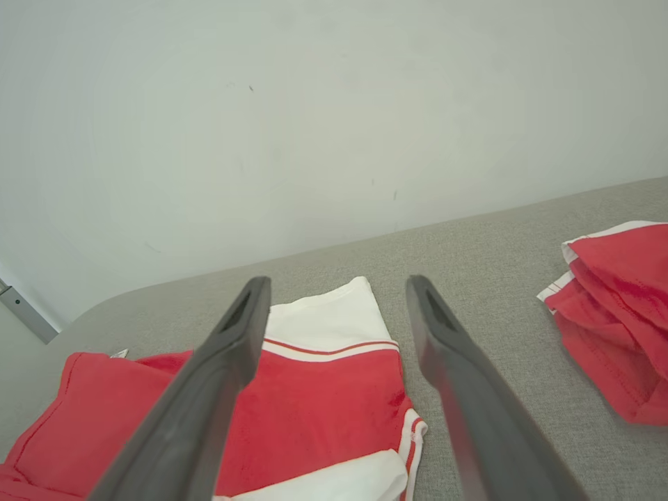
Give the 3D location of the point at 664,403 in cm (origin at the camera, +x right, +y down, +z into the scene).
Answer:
(17.3, 8.0, 16.5)

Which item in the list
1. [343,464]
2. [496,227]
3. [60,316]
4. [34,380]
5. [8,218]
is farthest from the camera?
[60,316]

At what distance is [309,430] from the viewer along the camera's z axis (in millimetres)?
248

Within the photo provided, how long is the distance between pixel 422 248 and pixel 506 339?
0.167 m

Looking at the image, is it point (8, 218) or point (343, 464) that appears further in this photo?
point (8, 218)

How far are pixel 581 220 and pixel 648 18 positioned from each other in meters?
0.315

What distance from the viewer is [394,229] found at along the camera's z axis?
2.127 ft

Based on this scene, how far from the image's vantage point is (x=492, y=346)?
0.259m

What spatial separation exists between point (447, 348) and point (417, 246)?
35.0 cm

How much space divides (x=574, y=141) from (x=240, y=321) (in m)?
0.609

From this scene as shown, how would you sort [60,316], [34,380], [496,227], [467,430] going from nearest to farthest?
[467,430], [496,227], [34,380], [60,316]

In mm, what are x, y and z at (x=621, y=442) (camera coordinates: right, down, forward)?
(164, 111, 182)

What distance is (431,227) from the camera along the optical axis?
45.2 cm

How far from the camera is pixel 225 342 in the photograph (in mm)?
82

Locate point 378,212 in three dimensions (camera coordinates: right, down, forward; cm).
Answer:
(8.3, -7.0, 63.8)

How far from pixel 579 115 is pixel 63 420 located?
2.522 ft

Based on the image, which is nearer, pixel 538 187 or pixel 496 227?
pixel 496 227

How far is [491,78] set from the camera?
48.7 cm

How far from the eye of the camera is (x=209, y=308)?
0.455 metres

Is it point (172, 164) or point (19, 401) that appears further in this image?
point (172, 164)

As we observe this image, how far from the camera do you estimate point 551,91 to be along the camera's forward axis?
480 mm

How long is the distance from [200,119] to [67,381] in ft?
1.442

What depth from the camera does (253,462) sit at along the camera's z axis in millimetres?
248
